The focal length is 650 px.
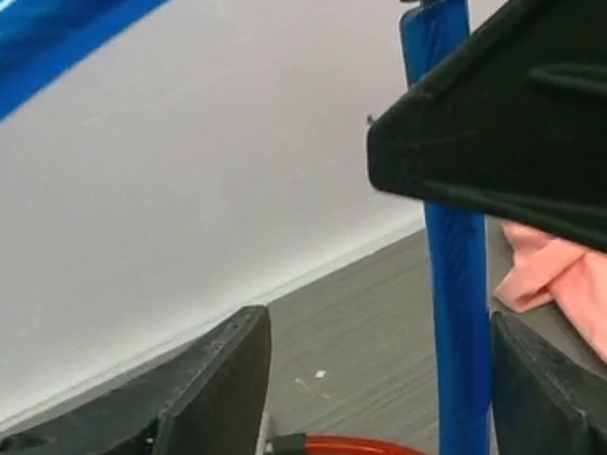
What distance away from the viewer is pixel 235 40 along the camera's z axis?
0.521m

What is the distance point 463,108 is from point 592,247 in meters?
0.030

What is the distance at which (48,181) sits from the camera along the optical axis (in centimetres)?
51.9

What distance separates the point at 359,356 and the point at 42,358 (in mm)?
278

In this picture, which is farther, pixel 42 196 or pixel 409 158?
pixel 42 196

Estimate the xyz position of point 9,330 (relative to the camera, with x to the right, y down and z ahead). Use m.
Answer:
(-0.241, 0.086, 0.566)

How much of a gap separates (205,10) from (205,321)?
286mm

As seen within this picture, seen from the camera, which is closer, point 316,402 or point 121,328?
point 316,402

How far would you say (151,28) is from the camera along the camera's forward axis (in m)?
0.493

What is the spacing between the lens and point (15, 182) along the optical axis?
1.671 feet

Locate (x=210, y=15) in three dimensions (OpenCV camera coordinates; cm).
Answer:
(-6.8, -15.9, 50.4)

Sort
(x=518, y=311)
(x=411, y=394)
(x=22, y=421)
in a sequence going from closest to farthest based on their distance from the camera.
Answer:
(x=411, y=394)
(x=518, y=311)
(x=22, y=421)

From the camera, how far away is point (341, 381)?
53.3cm

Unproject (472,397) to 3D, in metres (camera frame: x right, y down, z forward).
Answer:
(0.037, 0.037, 0.137)

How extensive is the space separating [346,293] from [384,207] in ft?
0.350

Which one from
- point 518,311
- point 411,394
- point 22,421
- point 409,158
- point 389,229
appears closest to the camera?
point 409,158

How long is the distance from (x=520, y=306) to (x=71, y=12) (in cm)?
52.1

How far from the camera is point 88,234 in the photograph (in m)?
0.552

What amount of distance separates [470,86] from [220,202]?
0.495 meters

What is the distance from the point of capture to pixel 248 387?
0.423 feet

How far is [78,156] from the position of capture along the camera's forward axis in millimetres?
518

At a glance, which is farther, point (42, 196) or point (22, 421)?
point (22, 421)

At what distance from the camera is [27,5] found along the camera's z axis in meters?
0.066
